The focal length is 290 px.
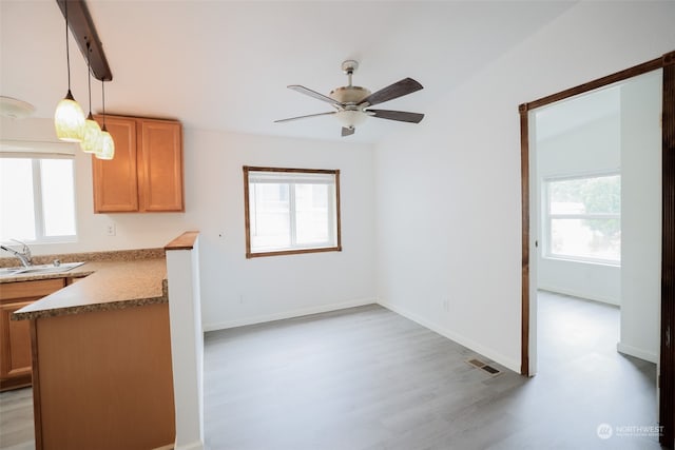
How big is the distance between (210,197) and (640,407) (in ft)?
13.9

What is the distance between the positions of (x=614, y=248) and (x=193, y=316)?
5796mm

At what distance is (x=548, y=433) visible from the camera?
1.76m

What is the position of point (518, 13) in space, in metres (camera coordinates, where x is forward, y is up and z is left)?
(1.92, 1.42, -1.21)

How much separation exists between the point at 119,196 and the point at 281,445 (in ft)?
8.94

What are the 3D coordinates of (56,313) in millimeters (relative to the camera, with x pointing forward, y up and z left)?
(1433, -442, 1402)

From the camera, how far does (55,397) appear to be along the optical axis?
4.93 ft

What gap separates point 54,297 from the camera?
5.35 feet

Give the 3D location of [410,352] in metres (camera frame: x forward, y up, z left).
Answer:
(2.86, -1.27, -0.73)

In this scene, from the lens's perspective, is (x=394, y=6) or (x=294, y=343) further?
(x=294, y=343)

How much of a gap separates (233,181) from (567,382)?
3.86 m

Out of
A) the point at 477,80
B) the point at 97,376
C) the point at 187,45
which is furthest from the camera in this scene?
the point at 477,80

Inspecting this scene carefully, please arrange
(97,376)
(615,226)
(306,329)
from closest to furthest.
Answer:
(97,376), (306,329), (615,226)

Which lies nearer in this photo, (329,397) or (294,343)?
(329,397)

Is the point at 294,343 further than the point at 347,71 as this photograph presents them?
Yes

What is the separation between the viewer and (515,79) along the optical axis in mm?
2367

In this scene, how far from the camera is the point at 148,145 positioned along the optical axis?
298 centimetres

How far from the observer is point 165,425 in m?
1.67

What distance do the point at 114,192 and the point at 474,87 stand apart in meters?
3.67

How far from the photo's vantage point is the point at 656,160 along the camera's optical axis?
245cm

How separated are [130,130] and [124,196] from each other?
0.67 meters

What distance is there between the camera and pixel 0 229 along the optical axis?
2.83 meters

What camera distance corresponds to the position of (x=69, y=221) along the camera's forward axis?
3.07 metres
